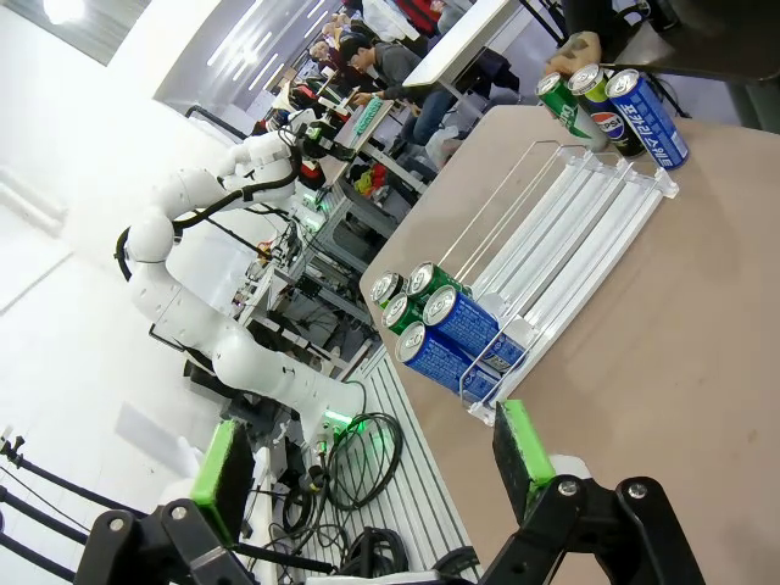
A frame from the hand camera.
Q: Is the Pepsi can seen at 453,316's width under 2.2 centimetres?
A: No
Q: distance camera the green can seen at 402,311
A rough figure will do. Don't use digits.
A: Fifty-five centimetres
